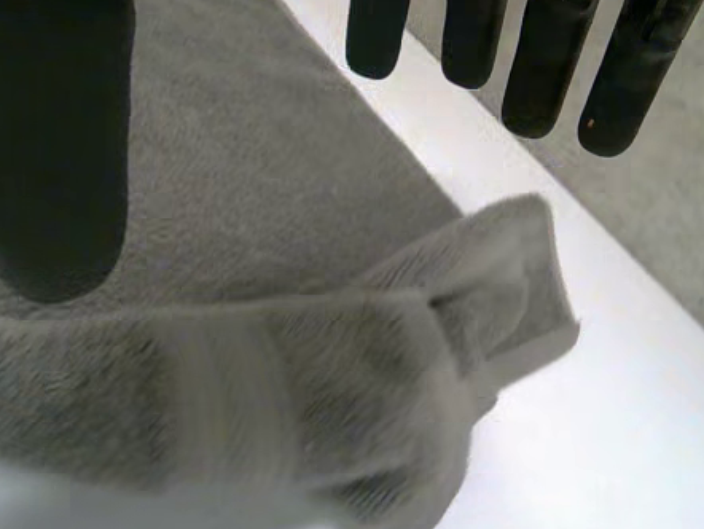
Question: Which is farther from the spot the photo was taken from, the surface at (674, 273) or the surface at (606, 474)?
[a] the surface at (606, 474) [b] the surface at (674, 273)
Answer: [b]

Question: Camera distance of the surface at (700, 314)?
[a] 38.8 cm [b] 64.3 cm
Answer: [b]

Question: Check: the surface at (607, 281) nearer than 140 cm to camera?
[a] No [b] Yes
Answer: [b]

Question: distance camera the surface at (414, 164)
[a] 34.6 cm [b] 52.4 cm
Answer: [b]

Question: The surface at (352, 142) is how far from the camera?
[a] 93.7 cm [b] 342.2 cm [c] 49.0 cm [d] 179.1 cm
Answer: [c]

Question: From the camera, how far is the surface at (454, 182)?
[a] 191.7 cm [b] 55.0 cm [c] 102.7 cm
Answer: [b]

